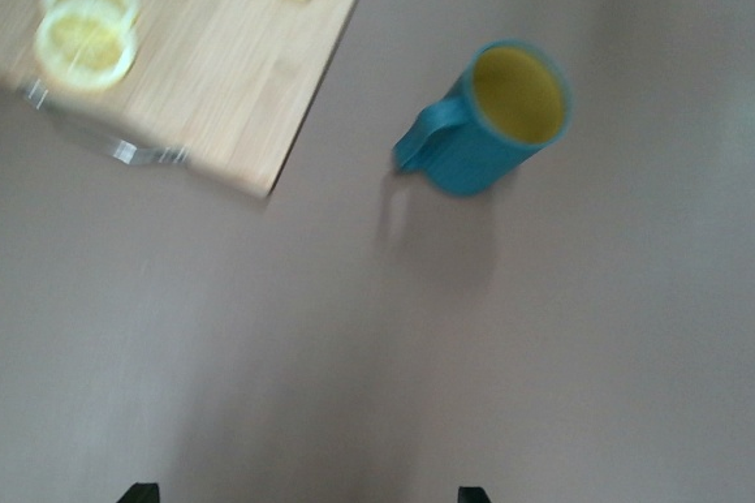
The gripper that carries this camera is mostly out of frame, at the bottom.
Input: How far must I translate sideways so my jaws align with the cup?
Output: right 14.3 centimetres
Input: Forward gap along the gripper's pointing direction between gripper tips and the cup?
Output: approximately 26.8 centimetres
